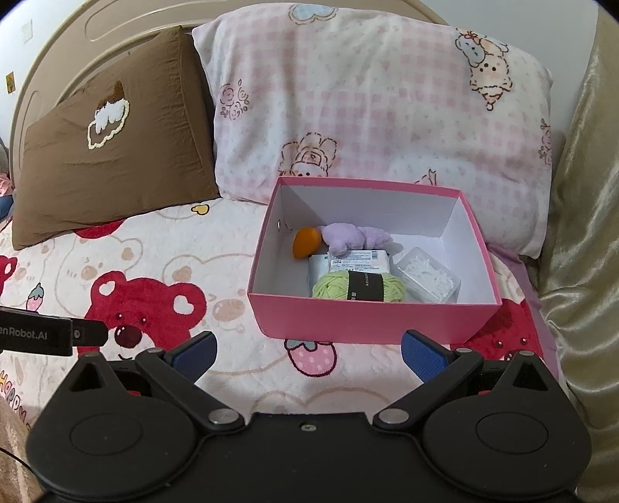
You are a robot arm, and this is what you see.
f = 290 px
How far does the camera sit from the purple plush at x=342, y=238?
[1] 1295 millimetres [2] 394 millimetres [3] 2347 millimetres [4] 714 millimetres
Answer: [2]
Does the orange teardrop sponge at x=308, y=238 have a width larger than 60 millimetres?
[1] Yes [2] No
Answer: [2]
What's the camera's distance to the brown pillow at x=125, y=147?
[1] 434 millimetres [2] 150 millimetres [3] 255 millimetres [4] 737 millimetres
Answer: [1]
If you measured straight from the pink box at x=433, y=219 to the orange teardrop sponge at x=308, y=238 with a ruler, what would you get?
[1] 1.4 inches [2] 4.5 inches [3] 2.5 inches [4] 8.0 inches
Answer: [4]
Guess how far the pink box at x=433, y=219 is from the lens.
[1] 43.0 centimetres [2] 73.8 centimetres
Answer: [1]
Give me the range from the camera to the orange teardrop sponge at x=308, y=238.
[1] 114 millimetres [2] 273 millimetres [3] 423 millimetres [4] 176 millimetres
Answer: [3]
